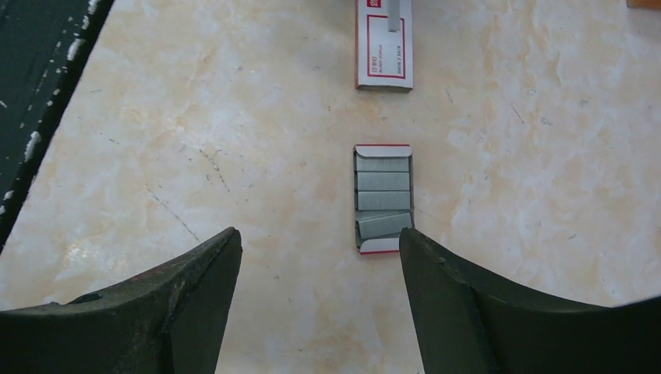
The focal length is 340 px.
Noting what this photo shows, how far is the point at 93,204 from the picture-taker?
0.204 m

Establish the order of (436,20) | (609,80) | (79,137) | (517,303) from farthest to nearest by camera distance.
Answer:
(609,80)
(436,20)
(79,137)
(517,303)

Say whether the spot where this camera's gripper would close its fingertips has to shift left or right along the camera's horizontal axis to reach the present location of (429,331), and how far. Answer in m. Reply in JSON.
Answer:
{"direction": "right", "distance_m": 0.036}

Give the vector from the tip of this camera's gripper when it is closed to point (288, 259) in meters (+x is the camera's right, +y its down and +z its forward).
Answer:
(-0.024, 0.026, 0.072)

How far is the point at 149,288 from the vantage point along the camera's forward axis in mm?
83

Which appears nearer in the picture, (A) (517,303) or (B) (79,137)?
(A) (517,303)

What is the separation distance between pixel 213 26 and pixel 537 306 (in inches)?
9.18

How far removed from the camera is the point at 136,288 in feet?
0.272

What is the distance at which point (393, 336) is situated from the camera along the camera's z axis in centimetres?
23.1

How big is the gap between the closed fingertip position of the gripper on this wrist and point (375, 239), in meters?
0.081

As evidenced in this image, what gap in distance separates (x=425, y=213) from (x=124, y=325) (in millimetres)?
204

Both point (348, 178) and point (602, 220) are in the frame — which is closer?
point (348, 178)

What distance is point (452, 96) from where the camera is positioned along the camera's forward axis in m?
0.245

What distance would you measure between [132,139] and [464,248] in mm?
235

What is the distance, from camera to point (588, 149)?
0.263 m

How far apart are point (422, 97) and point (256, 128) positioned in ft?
0.390

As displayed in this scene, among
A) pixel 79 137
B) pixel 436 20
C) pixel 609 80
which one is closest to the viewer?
pixel 79 137

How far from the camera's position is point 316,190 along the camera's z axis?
0.742 feet

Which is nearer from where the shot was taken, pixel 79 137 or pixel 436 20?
pixel 79 137

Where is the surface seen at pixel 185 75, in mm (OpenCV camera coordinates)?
(-94, -73, 215)

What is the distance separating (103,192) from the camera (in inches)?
8.07

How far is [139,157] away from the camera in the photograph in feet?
0.686

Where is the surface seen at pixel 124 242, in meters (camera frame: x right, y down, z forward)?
(-0.127, 0.033, 0.206)

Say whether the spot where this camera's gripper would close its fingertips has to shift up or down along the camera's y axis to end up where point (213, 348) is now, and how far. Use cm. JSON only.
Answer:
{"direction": "down", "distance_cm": 3.4}

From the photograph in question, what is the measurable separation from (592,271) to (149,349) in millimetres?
308

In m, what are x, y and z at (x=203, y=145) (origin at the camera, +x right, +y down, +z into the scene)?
(-0.081, -0.028, 0.216)

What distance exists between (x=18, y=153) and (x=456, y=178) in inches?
10.99
